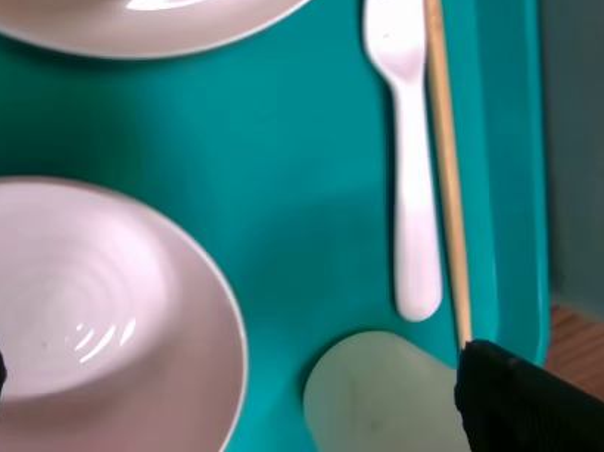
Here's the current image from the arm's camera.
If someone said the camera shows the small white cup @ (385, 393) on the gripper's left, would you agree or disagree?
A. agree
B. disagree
B. disagree
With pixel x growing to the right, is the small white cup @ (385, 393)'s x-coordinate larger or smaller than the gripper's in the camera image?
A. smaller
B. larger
B. larger
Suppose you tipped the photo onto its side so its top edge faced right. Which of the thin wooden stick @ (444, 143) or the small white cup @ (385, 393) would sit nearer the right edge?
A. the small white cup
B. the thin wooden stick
B. the thin wooden stick
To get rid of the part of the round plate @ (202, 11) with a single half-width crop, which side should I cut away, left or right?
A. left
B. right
A. left
